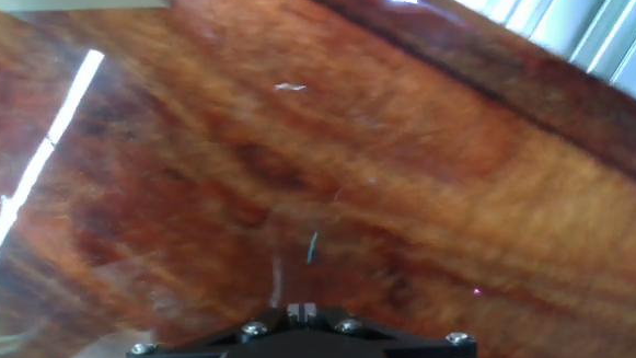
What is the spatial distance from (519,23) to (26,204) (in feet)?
1.620

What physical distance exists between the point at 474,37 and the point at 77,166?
0.393 meters

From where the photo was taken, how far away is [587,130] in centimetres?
45.1

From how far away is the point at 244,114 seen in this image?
1.531 feet

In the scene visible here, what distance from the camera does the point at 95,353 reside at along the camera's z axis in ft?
1.556

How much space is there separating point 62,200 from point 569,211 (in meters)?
0.474

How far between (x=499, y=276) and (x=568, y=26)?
0.769 feet

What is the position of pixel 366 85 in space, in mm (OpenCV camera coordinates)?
(45, -87, 461)

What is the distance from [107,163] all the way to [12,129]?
0.329 ft

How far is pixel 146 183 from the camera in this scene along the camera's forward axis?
0.472 meters

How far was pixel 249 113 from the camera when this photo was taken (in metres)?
0.466

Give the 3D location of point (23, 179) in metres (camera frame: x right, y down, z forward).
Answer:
(-0.285, 0.000, 0.477)

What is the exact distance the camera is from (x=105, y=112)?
18.63 inches

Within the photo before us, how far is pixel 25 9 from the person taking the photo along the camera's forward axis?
18.71 inches

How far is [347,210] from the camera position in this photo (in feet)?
1.517

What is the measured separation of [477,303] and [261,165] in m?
0.237

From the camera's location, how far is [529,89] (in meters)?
0.454

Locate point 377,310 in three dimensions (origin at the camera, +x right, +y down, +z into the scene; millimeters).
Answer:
(55, 122, 461)
